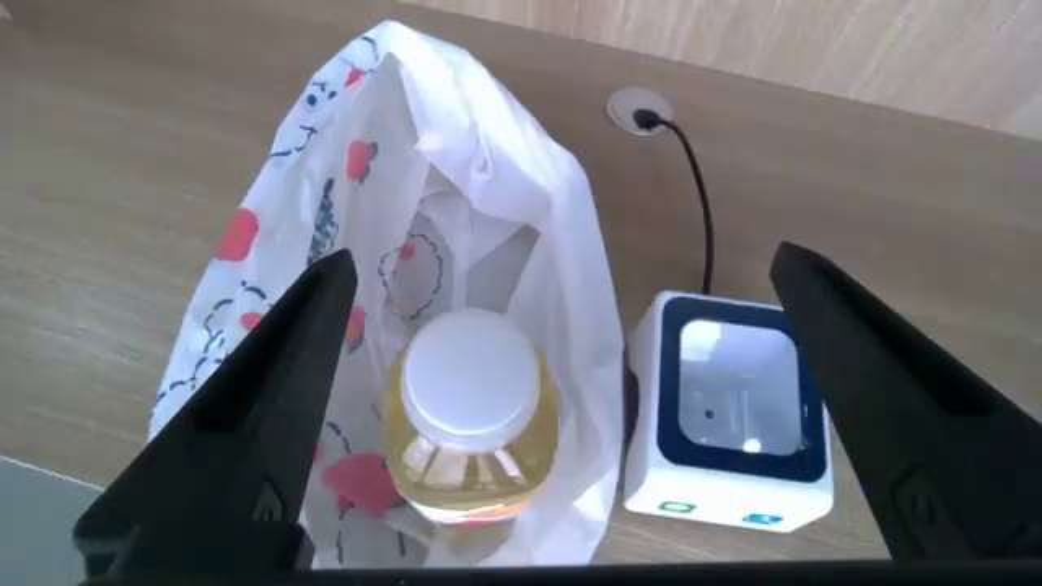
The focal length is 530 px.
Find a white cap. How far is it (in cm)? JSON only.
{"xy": [472, 360], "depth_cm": 15.2}
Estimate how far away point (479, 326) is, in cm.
15.5
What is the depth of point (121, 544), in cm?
5.9
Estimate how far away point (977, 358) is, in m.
0.37
